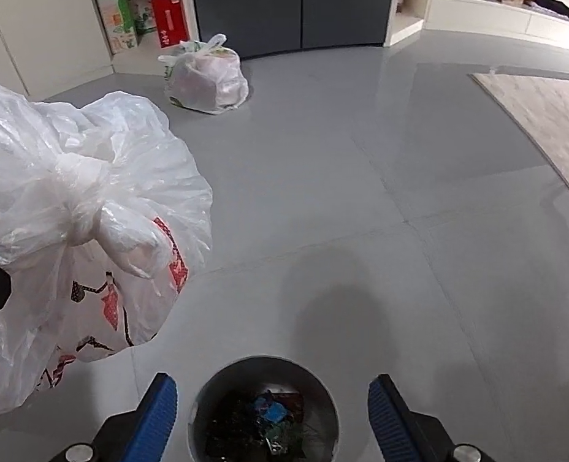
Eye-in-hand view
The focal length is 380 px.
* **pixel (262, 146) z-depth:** 118.3 cm
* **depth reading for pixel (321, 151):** 117.4 cm
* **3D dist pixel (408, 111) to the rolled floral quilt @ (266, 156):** Not in this picture
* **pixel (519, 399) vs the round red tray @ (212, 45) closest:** Not visible
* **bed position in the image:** Not found
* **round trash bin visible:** Yes
